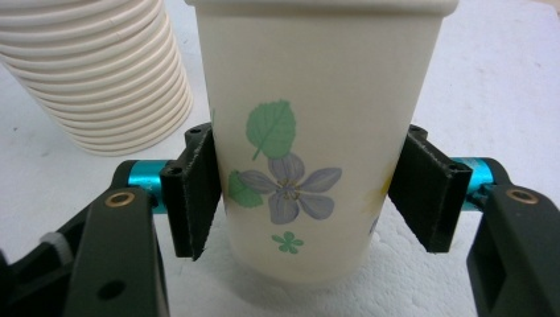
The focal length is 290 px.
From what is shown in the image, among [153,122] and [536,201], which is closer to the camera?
[536,201]

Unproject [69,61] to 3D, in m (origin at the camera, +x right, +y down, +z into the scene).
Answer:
(-0.080, -0.037, 0.108)

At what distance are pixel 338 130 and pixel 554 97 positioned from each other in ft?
0.69

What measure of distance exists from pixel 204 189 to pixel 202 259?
51 millimetres

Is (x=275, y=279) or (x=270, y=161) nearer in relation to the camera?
(x=270, y=161)

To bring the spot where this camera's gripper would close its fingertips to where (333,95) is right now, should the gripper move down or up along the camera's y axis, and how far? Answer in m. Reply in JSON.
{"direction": "up", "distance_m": 0.019}

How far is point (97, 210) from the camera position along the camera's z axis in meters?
0.06

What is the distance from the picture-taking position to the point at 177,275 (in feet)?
0.38

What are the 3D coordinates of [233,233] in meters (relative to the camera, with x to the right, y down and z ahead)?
(-0.016, 0.026, 0.099)

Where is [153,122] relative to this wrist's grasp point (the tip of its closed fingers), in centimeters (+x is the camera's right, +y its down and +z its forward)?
(-7.3, -2.5, 3.4)

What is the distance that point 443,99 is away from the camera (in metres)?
0.18

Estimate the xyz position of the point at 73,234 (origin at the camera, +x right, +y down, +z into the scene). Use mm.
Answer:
(-48, 18, 66)

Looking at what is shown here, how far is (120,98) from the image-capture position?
12.7 centimetres

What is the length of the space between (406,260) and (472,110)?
113 mm

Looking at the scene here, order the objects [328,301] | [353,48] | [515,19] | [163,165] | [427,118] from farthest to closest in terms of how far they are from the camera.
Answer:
[515,19]
[427,118]
[328,301]
[163,165]
[353,48]

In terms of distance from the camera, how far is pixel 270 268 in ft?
0.32

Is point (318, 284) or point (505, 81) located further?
point (505, 81)

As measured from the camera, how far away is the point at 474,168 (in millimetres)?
79

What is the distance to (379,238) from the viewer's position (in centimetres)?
12.6

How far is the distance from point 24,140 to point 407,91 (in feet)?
0.63

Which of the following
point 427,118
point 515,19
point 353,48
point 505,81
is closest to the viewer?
point 353,48

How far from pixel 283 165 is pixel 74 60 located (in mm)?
97

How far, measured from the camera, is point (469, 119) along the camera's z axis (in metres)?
0.17

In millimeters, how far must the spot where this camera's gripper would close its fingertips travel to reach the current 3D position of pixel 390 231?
51

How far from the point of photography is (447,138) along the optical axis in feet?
0.53

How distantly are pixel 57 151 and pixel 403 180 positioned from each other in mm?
170

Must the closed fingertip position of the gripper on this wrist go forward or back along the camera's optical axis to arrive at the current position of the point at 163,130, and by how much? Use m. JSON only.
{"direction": "forward", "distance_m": 0.040}
